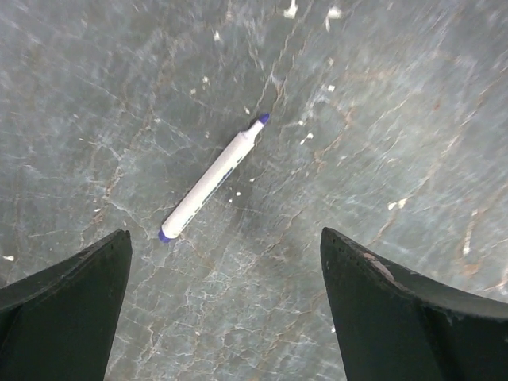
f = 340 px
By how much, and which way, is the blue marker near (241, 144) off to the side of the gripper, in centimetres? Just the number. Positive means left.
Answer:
-1.0
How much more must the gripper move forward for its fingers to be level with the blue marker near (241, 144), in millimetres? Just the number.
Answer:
83
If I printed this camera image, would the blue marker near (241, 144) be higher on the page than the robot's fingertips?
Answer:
yes
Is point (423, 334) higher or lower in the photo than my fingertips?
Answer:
lower
